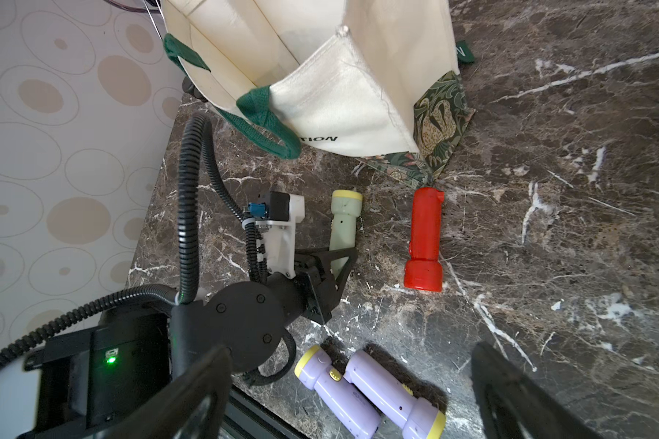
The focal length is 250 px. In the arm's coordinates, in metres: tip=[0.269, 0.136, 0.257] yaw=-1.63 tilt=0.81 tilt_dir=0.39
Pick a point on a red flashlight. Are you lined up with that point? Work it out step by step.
Red flashlight: pixel (423, 269)
Where the gripper would land if lowered vertically: (433, 308)
Gap right in the image ≈ -0.003 m
Gap up in the image ≈ 0.043 m
Image right, in the arm's axes = (cos(yaw), sin(yaw)) = (cos(-1.63), sin(-1.63)) = (-0.059, -0.998)
Image up, in the arm's axes = (-sin(yaw), cos(yaw)) = (0.998, -0.059)
Move = gap right * image right + gap up * image up = -0.003 * (-0.059, -0.998) + 0.043 * (0.998, -0.059) = (0.043, 0.000) m
Target = tip + move = (0.269, 0.136) + (0.043, 0.000) = (0.312, 0.136) m
Length of the move = sqrt(0.043^2 + 0.000^2) = 0.043 m
Lined up (within 0.02 m)? 0.043 >= 0.02, so no
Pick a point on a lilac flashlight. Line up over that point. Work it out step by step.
Lilac flashlight: pixel (316, 372)
Where the gripper would land if lowered vertically: (433, 308)
Gap right in the image ≈ -0.148 m
Gap up in the image ≈ -0.078 m
Image right, in the arm's axes = (cos(yaw), sin(yaw)) = (cos(-1.63), sin(-1.63)) = (-0.059, -0.998)
Image up, in the arm's axes = (-sin(yaw), cos(yaw)) = (0.998, -0.059)
Move = gap right * image right + gap up * image up = -0.148 * (-0.059, -0.998) + (-0.078) * (0.998, -0.059) = (-0.069, 0.152) m
Target = tip + move = (0.269, 0.136) + (-0.069, 0.152) = (0.200, 0.288) m
Length of the move = sqrt((-0.069)^2 + 0.152^2) = 0.167 m
Lined up already (within 0.02 m)? 0.167 >= 0.02, so no
